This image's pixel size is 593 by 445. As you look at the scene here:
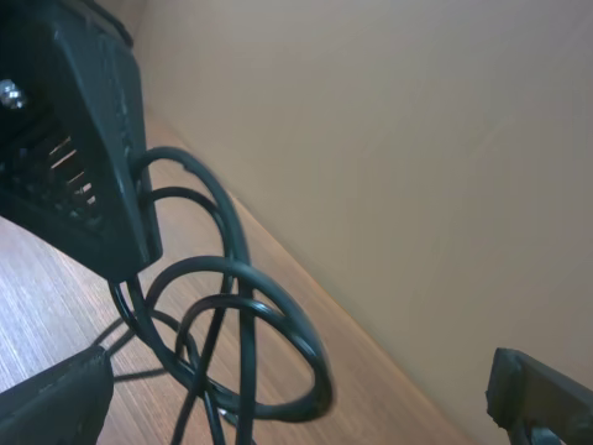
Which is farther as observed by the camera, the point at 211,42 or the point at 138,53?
the point at 138,53

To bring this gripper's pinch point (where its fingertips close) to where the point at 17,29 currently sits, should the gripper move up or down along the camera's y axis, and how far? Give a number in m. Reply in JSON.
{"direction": "up", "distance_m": 0.087}

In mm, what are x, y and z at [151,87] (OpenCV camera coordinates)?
(-355, -333, 990)

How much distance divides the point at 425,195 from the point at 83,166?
0.563m

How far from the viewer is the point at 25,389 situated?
70mm

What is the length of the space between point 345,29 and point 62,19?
62.6cm

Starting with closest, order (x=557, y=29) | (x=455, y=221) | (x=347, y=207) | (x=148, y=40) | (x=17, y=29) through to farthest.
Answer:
(x=17, y=29), (x=557, y=29), (x=455, y=221), (x=347, y=207), (x=148, y=40)

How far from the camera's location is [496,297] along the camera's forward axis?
0.574 m

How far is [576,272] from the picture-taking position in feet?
1.672

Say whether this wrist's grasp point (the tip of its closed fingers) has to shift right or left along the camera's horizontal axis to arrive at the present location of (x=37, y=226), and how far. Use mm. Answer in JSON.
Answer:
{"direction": "left", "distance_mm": 85}

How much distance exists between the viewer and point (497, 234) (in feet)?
1.845

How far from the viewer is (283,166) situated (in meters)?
0.778

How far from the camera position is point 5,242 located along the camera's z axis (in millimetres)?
507

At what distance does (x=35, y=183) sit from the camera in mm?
126

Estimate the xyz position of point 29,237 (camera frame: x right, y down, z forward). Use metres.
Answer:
(-0.350, 0.020, 0.531)

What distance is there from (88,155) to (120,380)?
393 mm

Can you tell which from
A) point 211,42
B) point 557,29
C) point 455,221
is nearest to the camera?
point 557,29

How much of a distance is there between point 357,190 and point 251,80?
0.317 m

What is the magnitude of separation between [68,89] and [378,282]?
0.625m

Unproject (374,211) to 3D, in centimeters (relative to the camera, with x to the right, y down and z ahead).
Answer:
(13.3, -1.8, 67.4)

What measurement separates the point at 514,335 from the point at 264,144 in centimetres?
54.5

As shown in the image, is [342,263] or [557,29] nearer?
[557,29]

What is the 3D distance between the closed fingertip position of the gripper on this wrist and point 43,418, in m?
0.052

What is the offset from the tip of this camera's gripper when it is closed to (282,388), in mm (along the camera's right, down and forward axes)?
(-21, 185, 435)

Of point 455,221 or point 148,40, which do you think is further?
point 148,40

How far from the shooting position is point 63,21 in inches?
4.47

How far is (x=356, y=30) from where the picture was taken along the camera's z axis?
2.132ft
